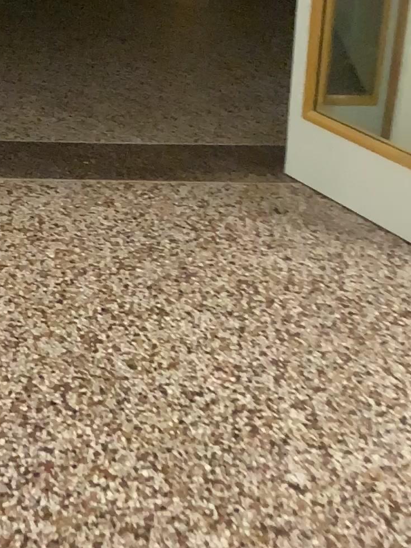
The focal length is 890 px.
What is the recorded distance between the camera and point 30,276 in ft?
9.47

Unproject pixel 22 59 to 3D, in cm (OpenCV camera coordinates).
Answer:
(-102, -119, 502)

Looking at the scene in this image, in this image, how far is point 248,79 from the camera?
468 centimetres

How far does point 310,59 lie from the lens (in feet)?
11.1

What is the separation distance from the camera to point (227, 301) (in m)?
2.77

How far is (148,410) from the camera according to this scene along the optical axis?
90.0 inches

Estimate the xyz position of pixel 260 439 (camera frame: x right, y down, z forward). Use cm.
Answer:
(14, 41, 219)

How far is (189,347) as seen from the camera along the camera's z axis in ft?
8.33

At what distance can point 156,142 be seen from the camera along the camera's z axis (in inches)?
151

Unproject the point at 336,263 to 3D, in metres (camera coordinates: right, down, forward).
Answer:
(0.44, -0.03, 3.00)

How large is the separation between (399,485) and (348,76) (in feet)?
7.10

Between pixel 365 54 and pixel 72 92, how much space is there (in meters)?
1.56

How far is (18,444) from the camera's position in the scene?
2163 mm

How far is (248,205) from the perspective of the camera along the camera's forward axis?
134 inches
